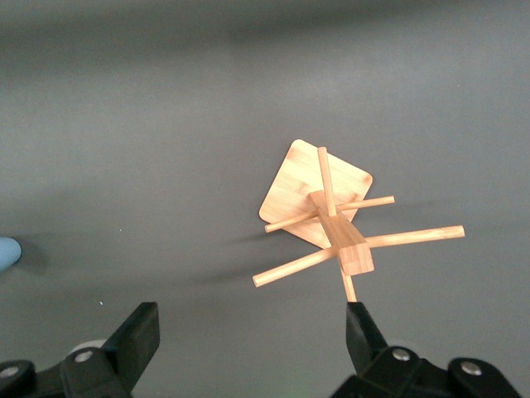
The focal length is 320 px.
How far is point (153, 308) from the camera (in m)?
0.15
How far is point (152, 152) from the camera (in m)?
0.60
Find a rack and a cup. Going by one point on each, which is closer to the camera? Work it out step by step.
Rack: pixel (332, 219), depth ≈ 36.2 cm
Cup: pixel (6, 251), depth ≈ 60.0 cm
Compare the depths: 36.2 < 60.0
Closer: rack
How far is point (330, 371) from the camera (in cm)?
64.7
